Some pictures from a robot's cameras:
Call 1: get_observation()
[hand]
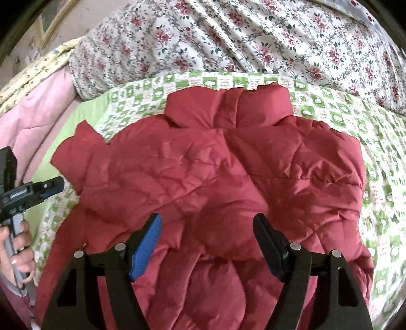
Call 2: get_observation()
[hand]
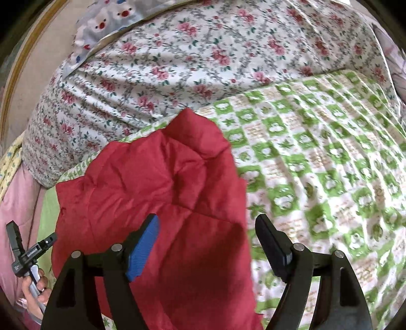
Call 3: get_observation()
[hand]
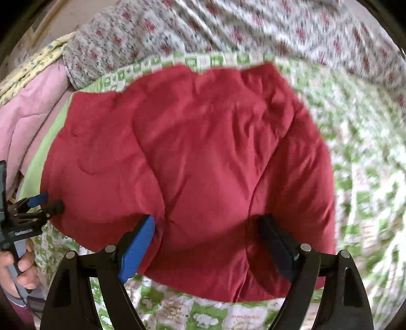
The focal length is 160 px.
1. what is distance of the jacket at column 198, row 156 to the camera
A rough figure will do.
Roughly 123mm.
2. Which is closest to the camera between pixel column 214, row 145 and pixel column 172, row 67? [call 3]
Pixel column 214, row 145.
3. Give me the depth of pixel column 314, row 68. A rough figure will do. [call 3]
Roughly 310mm.
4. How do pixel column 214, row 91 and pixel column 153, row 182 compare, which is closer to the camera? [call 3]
Pixel column 153, row 182.
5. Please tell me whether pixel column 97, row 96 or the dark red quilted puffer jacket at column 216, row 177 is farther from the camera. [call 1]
Pixel column 97, row 96.
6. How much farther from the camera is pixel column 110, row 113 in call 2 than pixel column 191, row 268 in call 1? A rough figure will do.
200mm.
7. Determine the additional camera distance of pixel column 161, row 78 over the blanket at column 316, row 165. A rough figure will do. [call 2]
Roughly 108mm.
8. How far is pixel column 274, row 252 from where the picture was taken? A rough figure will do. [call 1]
Roughly 71mm.
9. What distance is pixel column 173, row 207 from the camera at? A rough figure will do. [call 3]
Roughly 112mm.
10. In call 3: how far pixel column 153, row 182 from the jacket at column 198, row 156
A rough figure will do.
Roughly 41mm.
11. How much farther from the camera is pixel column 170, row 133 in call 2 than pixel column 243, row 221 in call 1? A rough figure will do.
78mm.
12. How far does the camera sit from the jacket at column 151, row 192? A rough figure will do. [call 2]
Roughly 178mm.
